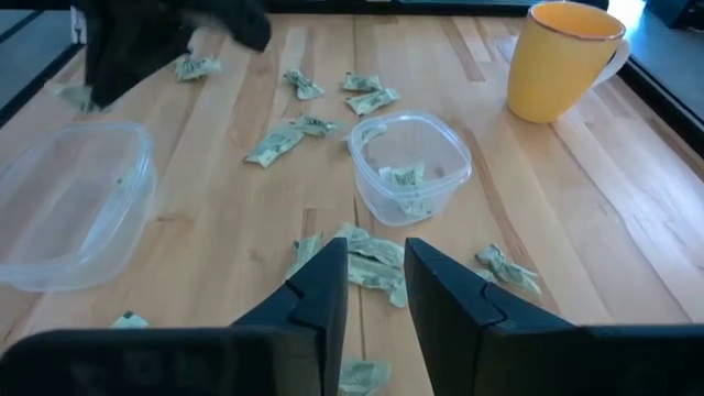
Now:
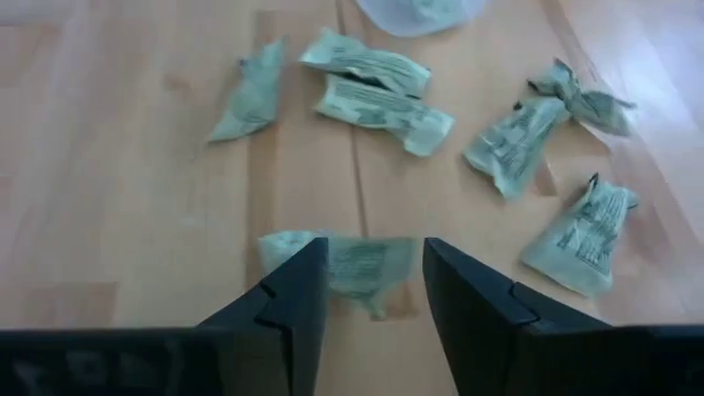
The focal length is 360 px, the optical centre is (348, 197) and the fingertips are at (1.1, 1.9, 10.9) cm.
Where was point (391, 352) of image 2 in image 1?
out of view
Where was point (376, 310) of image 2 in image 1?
out of view
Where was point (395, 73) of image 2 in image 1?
[386, 253]
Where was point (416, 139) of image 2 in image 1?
[397, 295]
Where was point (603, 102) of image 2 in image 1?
[516, 274]
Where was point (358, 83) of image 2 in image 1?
[363, 258]
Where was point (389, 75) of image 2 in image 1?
[382, 254]
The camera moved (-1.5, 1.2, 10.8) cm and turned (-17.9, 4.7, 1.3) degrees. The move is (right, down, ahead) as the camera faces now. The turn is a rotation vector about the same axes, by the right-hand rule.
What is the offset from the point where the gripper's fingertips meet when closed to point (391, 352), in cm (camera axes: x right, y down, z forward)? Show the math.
Same point in image 1: out of view, so can't triangulate
Estimated depth ≈ 12.2 cm
Right of the camera = (x − centre x) × depth ÷ focal length = (391 − 348) × 12.2 ÷ 360 = 1.5 cm
Down from the camera = (y − centre y) × depth ÷ focal length = (352 − 197) × 12.2 ÷ 360 = 5.3 cm
From the fingertips = (right, down, depth) − fingertips = (1.5, 5.3, 12.2) − (1.1, 1.9, 10.9) = (0.4, 3.4, 1.3) cm
Is that point where the fingertips would close? no
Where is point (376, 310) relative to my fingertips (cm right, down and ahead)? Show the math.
Same point in image 1: out of view, so can't triangulate
Estimated depth ≈ 12.7 cm
Right of the camera = (x − centre x) × depth ÷ focal length = (376 − 348) × 12.7 ÷ 360 = 1.0 cm
Down from the camera = (y − centre y) × depth ÷ focal length = (310 − 197) × 12.7 ÷ 360 = 4.0 cm
From the fingertips = (right, down, depth) − fingertips = (1.0, 4.0, 12.7) − (1.1, 1.9, 10.9) = (-0.1, 2.1, 1.8) cm
Is that point where the fingertips would close? no
